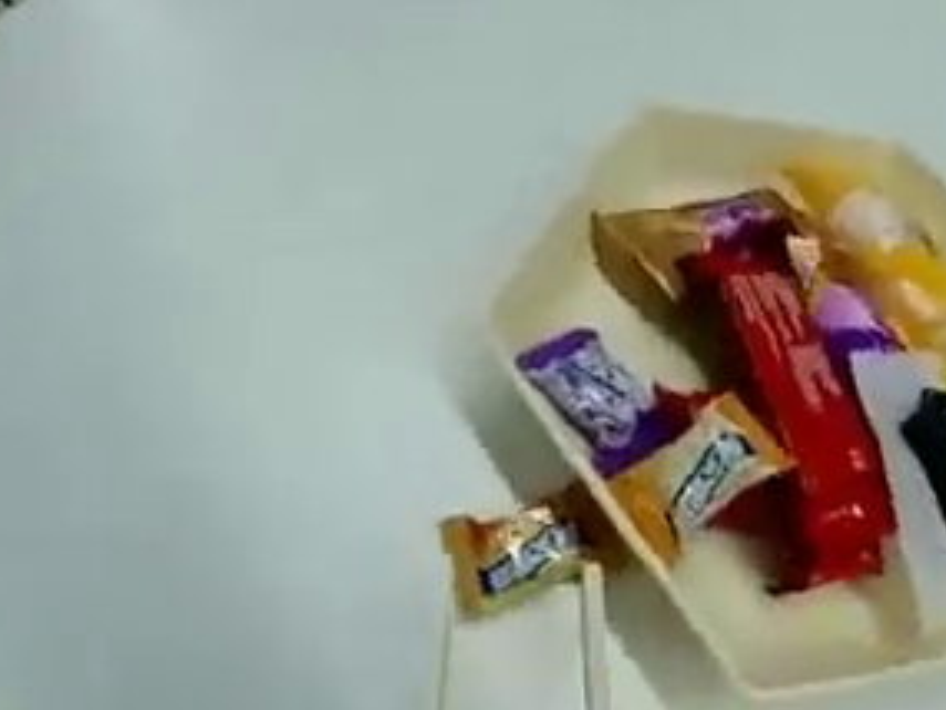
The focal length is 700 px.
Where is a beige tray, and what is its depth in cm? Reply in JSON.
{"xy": [838, 635], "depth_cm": 16.8}
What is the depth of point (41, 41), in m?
0.320
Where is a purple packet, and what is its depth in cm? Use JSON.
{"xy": [572, 369], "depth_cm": 19.2}
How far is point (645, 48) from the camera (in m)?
0.301
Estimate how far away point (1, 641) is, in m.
0.166
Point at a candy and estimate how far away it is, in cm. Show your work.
Position in the image: (728, 452)
Edges: (637, 524), (762, 425)
Size in the image = √((762 - 637)² + (524 - 425)²) = 159 px
Actual size ≈ 4.0 cm
Depth = focal length × actual size / size in the image = 700 × 4.0 / 159 = 17.6 cm
